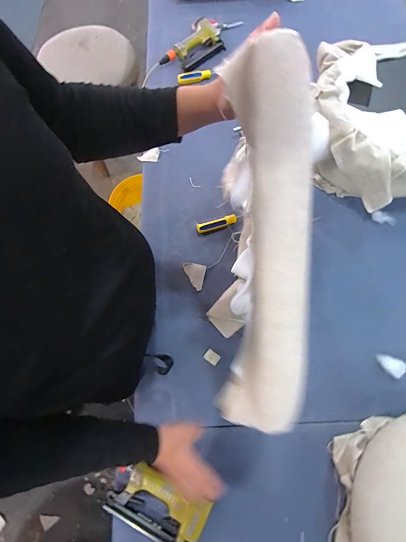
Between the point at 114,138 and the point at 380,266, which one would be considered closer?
the point at 114,138

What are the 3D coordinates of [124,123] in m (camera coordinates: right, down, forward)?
(-0.116, -0.217, 0.425)

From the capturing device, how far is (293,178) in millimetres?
303

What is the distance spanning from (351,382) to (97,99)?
0.759m

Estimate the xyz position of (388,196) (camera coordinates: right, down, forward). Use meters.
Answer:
(0.471, -0.189, 0.734)

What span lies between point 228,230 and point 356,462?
0.602 m

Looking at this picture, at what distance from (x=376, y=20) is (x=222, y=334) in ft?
4.753

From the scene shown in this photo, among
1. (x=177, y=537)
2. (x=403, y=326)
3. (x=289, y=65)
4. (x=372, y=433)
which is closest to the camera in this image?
(x=289, y=65)

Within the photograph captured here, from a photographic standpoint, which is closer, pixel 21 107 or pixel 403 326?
pixel 21 107

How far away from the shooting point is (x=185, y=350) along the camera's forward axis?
2.300 feet

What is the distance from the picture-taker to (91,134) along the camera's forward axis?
1.415 ft

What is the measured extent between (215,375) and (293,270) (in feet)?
1.435

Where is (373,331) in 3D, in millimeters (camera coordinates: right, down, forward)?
(412, 146, 701)

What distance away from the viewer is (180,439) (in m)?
0.499

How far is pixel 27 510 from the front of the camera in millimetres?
1206

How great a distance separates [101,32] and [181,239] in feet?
3.912

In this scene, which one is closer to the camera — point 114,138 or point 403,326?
point 114,138

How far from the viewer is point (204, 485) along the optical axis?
51.5 centimetres

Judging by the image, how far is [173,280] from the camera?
76.0 centimetres

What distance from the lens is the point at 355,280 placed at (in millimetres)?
753

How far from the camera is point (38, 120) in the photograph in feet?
0.977

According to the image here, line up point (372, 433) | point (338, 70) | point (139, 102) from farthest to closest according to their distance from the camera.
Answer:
1. point (338, 70)
2. point (372, 433)
3. point (139, 102)

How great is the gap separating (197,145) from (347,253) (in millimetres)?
551
